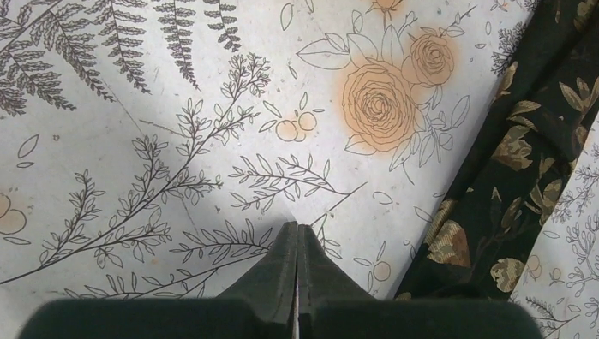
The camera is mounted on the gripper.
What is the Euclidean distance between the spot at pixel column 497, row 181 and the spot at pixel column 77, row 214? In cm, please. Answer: ~17.9 centimeters
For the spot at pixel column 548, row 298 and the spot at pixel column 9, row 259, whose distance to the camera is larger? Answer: The spot at pixel column 548, row 298
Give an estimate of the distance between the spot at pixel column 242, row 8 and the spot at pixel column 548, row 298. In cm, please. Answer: ~22.2 centimeters
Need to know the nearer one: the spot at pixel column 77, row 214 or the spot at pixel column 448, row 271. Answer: The spot at pixel column 77, row 214
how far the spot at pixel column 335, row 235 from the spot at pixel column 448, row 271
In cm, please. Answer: ~5.5 centimeters
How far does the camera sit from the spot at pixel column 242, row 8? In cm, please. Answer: ~15.3 centimeters
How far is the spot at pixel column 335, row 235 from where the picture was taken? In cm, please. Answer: ~16.0 centimeters
